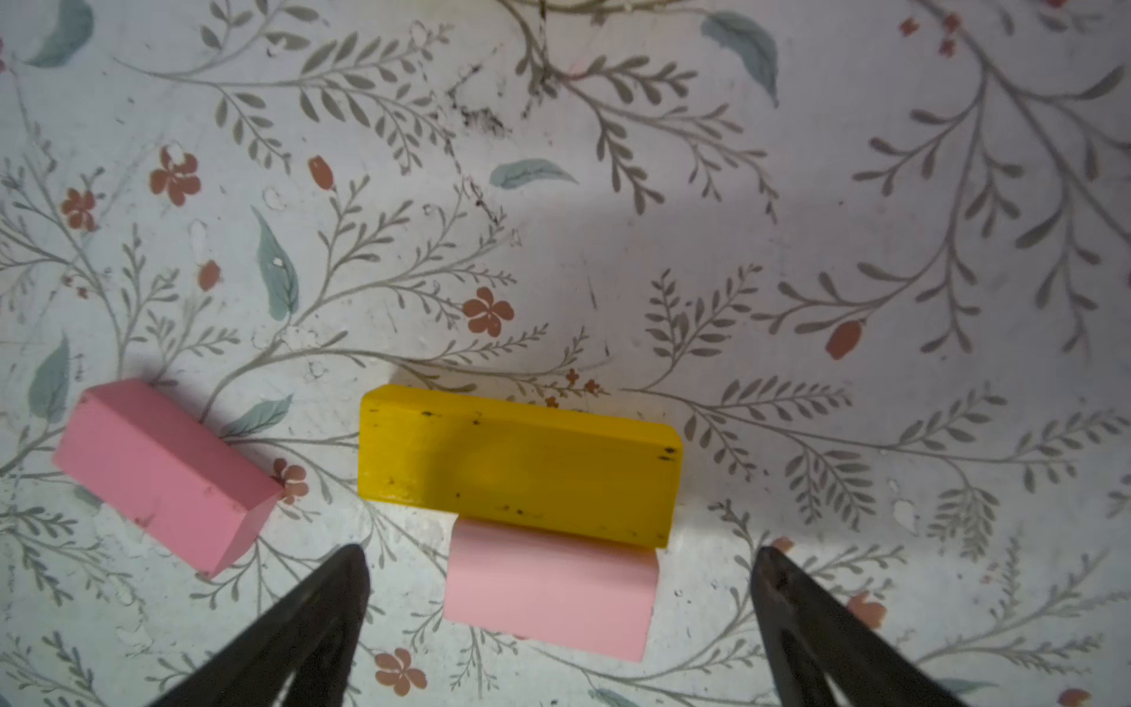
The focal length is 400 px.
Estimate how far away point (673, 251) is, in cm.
11.2
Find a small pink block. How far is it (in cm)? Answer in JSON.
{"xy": [139, 452], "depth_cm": 11.9}
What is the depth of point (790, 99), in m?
0.10
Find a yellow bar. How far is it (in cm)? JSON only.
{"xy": [512, 462], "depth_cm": 10.9}
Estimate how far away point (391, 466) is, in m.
0.11
